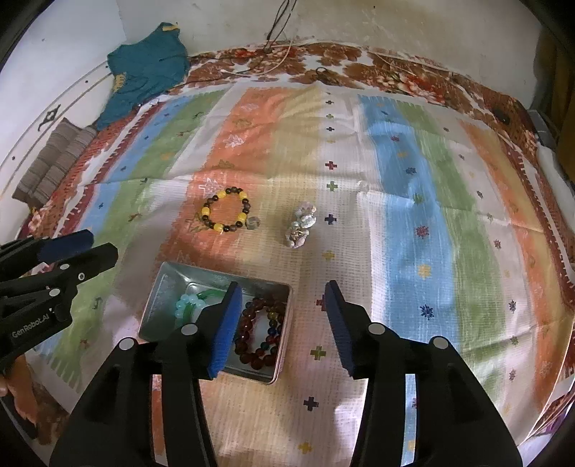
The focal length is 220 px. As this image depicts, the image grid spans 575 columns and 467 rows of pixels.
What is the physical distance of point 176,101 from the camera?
1.815 feet

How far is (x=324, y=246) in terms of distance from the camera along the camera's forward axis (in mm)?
278

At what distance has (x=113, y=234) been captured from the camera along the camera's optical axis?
0.30 m

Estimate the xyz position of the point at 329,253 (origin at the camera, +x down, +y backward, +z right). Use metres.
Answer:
(0.023, -0.270, 0.053)

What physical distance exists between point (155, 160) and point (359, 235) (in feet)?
1.39

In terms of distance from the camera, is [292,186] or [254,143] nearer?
[292,186]

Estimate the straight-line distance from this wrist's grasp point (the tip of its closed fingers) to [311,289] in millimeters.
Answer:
128

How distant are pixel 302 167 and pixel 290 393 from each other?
0.32 meters

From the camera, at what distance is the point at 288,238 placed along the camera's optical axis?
0.29 metres

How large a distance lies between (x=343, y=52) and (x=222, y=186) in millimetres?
733

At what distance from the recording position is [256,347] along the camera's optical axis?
21.7 cm

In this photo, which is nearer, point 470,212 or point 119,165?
point 470,212

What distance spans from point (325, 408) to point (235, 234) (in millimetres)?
244

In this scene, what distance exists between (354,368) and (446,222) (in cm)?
32.1

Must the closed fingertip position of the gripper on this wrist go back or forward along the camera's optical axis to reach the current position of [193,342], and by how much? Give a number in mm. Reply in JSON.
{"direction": "back", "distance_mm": 61}

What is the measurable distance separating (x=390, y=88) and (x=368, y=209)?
21.00 inches

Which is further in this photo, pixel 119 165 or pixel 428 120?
pixel 428 120

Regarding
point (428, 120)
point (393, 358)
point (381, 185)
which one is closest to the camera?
point (393, 358)

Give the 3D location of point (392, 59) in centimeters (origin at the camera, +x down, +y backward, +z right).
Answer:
(-67.0, -56.7, 40.4)

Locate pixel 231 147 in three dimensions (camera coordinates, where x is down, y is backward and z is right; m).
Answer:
(-0.169, -0.395, -0.107)

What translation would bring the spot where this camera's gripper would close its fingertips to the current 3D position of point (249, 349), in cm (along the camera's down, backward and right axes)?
(8.8, -8.6, -4.1)

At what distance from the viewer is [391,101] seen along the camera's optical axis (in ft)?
1.59

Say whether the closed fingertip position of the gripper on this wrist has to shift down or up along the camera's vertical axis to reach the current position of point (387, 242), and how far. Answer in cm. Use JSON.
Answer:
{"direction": "up", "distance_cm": 2.7}

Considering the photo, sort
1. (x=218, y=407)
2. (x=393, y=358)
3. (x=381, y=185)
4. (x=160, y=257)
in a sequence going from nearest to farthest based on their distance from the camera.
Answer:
(x=393, y=358) < (x=218, y=407) < (x=160, y=257) < (x=381, y=185)

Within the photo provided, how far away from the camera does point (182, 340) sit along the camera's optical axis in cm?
6.8

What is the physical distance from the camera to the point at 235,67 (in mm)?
629

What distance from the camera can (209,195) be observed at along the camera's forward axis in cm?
33.6
